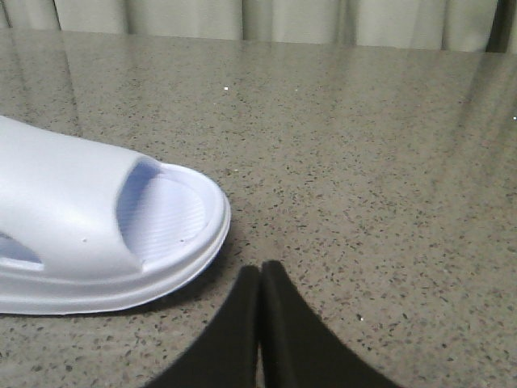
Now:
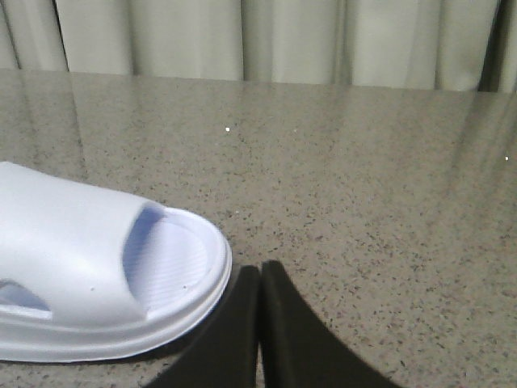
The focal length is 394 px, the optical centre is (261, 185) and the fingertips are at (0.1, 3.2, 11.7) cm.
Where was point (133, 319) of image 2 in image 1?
[128, 272]
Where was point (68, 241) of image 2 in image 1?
[59, 193]
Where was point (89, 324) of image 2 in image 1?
[83, 276]
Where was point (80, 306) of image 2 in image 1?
[73, 258]
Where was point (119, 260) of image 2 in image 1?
[113, 214]
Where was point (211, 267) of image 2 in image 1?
[209, 221]
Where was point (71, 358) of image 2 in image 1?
[66, 310]
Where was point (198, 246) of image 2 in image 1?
[195, 201]
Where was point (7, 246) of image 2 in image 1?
out of view
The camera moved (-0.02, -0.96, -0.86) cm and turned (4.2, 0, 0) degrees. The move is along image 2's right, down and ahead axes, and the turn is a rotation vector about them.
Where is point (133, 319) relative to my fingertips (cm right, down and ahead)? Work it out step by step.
Same point in image 1: (128, 272)
Lens distortion: small
With the camera's turn undone = (128, 272) rotated by (-4.2, 0, 0) degrees = (125, 303)
Shift in y = 303 − 319 = -16 px
Pixels from centre = 303 − 185 = 118 px
Depth = (focal length × move down − pixels from centre × move ahead) ÷ shift = (394 × (-0.96) − 118 × (-0.86)) ÷ (-16) = (-378.24 − (-101.48)) ÷ (-16) = -276.76 ÷ (-16) = 17.3 cm
Right of the camera = (x − centre x) × depth ÷ focal length = (133 − 261) × 17.3 ÷ 394 = -5.6 cm
Down from the camera = (y − centre y) × depth ÷ focal length = (319 − 185) × 17.3 ÷ 394 = 5.9 cm
From the fingertips = (right, down, depth) − fingertips = (-5.6, 5.9, 17.3) − (0.1, 3.2, 11.7) = (-5.7, 2.7, 5.6) cm
Between the fingers? no
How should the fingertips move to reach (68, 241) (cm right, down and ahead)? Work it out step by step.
Same point in image 1: (59, 193)
Lens distortion: small
With the camera's turn undone = (59, 193) rotated by (-4.2, 0, 0) degrees = (58, 222)
Shift in y = 222 − 241 = -19 px
Pixels from centre = 222 − 185 = 37 px
Depth = (focal length × move down − pixels from centre × move ahead) ÷ shift = (394 × (-0.96) − 37 × (-0.86)) ÷ (-19) = (-378.24 − (-31.82)) ÷ (-19) = -346.42 ÷ (-19) = 18.2 cm
Right of the camera = (x − centre x) × depth ÷ focal length = (68 − 261) × 18.2 ÷ 394 = -8.9 cm
Down from the camera = (y − centre y) × depth ÷ focal length = (241 − 185) × 18.2 ÷ 394 = 2.6 cm
From the fingertips = (right, down, depth) − fingertips = (-8.9, 2.6, 18.2) − (0.1, 3.2, 11.7) = (-9.0, -0.6, 6.5) cm
Between the fingers? no
